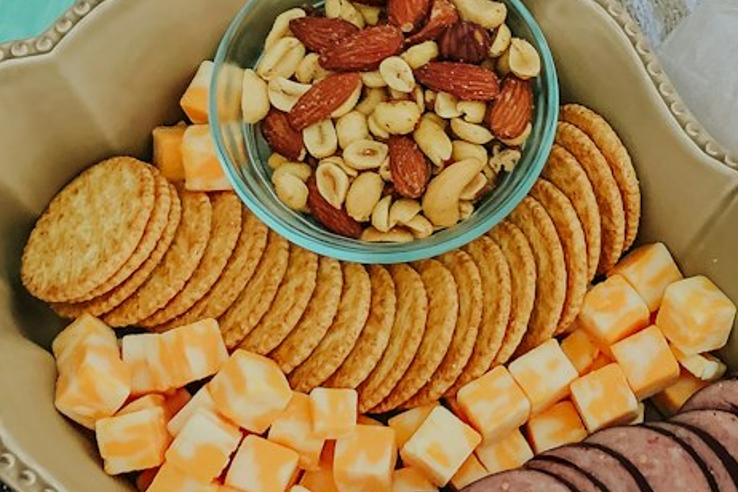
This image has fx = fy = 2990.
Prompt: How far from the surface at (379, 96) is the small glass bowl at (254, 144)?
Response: About 1.6 inches

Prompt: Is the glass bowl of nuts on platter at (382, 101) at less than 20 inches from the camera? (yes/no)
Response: No

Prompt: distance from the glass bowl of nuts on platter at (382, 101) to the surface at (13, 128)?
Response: About 4.3 inches

